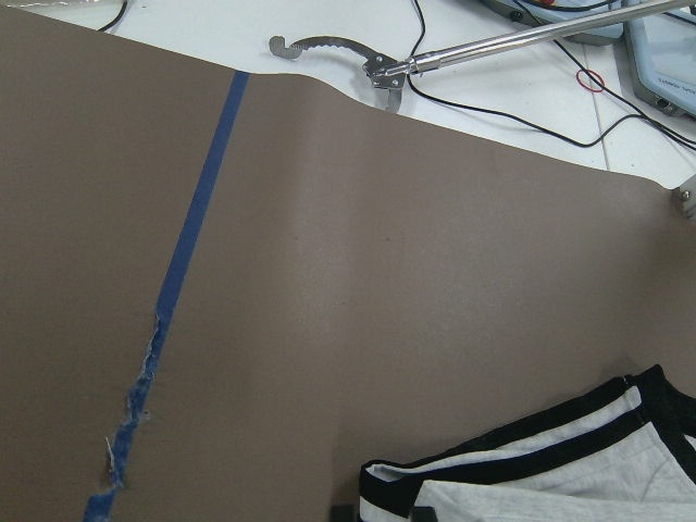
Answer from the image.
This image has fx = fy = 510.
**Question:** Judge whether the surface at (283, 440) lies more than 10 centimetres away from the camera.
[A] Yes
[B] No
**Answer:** A

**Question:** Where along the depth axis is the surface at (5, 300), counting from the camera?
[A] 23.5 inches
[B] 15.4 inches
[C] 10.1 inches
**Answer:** C

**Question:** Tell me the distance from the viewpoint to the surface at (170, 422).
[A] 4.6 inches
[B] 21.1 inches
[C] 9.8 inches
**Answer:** C

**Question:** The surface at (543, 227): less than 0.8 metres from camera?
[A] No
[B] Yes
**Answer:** B

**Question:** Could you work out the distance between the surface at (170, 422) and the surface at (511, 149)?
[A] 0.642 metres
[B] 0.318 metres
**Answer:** B

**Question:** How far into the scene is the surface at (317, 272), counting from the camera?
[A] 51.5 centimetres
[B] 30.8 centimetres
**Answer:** B

